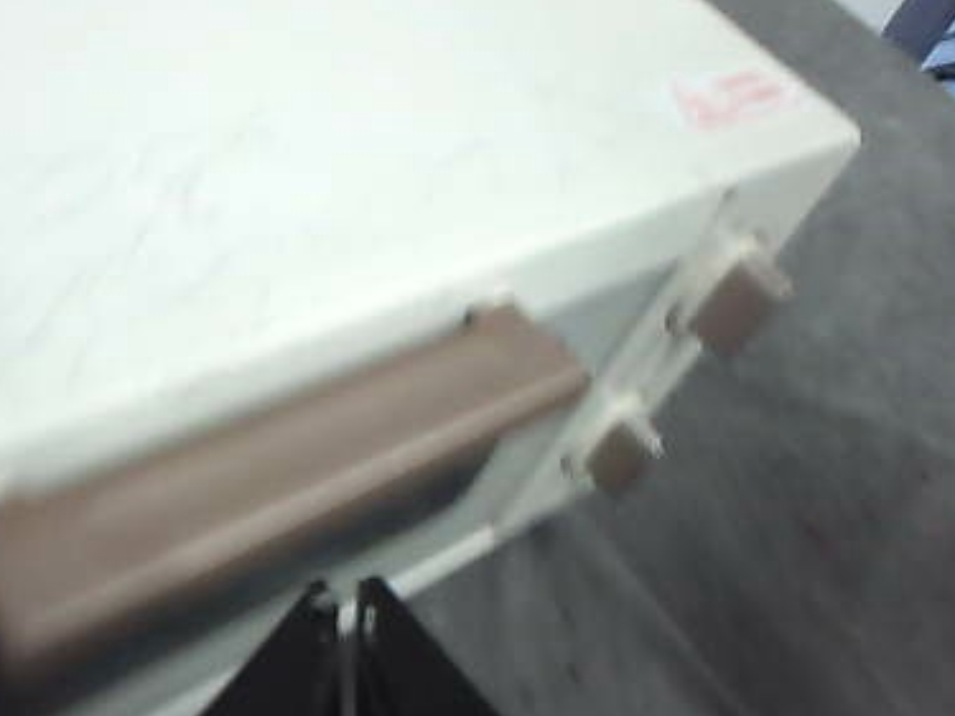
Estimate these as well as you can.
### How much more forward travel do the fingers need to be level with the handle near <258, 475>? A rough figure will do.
Something like 0.07 m.

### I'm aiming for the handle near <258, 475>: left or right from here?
The answer is left.

